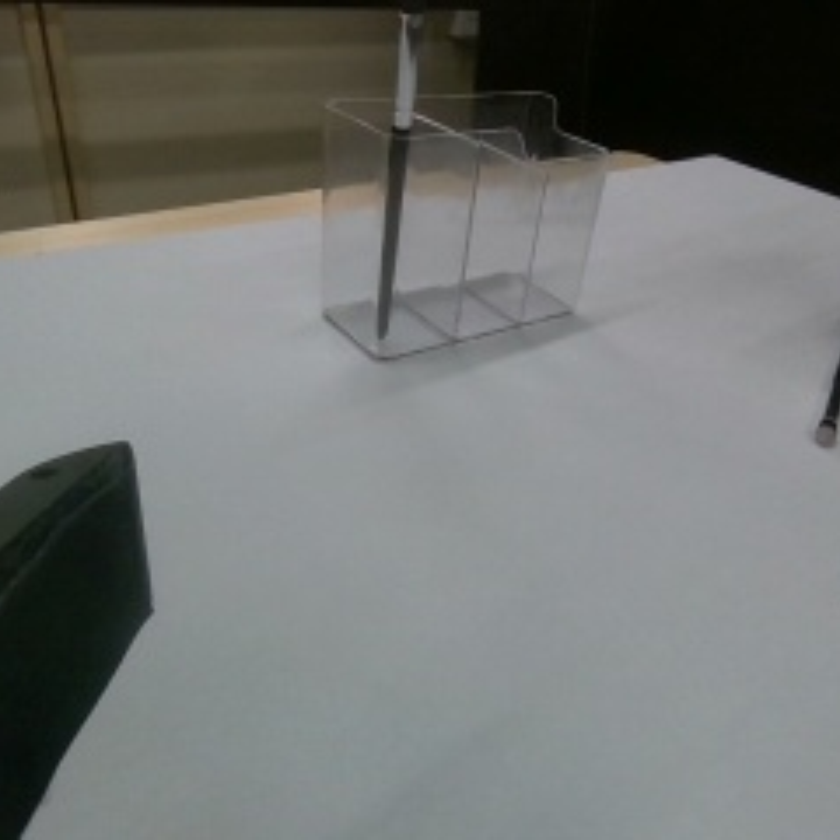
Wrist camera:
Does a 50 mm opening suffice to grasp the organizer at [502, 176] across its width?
no

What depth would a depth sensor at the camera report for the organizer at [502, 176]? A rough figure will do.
about 327 mm

